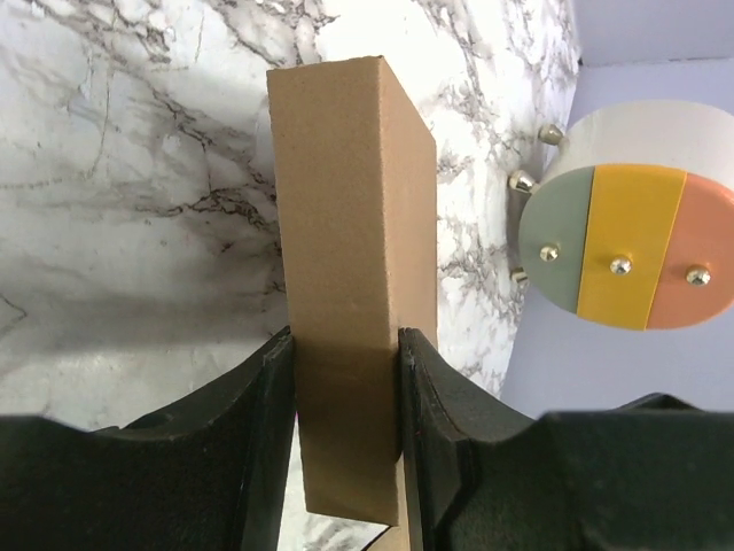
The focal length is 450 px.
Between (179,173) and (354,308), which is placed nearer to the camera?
(354,308)

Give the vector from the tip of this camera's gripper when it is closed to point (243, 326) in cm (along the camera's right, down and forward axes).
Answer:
(-5.8, 0.4, 8.0)

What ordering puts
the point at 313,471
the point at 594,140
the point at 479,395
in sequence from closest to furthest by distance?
the point at 479,395, the point at 313,471, the point at 594,140

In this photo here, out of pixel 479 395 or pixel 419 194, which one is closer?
pixel 479 395

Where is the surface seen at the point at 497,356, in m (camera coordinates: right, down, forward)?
(0.188, 0.112, 0.671)

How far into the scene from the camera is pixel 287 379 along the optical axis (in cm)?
11.9

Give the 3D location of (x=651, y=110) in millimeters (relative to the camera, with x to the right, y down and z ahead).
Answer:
(320, -194, 506)

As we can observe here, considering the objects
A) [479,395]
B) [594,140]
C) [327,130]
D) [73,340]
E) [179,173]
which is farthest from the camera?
[594,140]

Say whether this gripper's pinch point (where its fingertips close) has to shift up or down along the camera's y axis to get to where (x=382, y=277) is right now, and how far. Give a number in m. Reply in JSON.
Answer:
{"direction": "up", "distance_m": 0.020}

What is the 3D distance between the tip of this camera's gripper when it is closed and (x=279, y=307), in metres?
0.11

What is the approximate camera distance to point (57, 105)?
0.465ft

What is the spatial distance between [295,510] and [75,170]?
0.25 meters

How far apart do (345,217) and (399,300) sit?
0.03 meters

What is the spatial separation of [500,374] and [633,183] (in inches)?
14.51

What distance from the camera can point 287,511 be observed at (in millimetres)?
297

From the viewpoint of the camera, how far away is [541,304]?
0.76m

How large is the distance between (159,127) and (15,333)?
0.287 feet

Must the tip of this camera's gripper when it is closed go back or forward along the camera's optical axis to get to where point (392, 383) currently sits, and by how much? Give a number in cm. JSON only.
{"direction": "back", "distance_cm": 2.1}

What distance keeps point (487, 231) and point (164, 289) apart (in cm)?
40.0

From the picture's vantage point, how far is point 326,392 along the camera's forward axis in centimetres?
13.2

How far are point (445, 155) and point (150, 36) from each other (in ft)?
0.86

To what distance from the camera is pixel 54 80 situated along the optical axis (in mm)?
139

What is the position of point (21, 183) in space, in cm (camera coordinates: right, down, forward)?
(-10.9, -3.1, 13.8)

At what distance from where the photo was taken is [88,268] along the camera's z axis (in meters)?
0.16

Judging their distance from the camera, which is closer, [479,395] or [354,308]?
[479,395]

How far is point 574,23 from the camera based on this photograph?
25.77 inches

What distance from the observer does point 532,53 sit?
519mm
